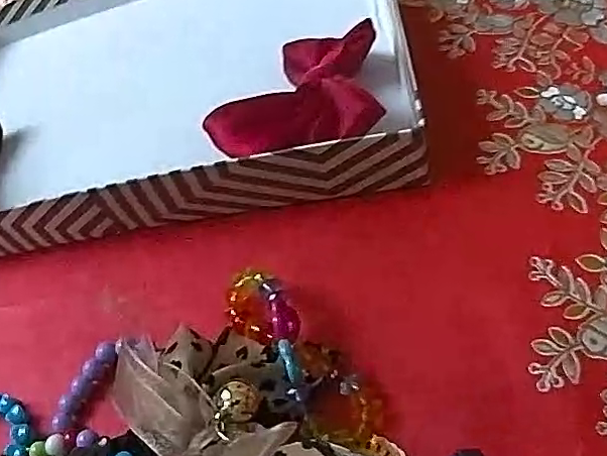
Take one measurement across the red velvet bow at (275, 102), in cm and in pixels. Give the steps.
True size ≈ 7.3 cm
Endpoints: (203, 124), (354, 79)
Size in the image = √((354 - 203)² + (124 - 79)²) = 158 px
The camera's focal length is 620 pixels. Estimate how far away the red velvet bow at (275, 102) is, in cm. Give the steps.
Depth = focal length × true size / size in the image = 620 × 7.3 / 158 = 28.6 cm
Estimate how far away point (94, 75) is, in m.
0.38
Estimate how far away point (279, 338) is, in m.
0.22
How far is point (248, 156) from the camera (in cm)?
25.1
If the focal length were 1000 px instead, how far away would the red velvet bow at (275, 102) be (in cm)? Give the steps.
Depth = focal length × true size / size in the image = 1000 × 7.3 / 158 = 46.2 cm
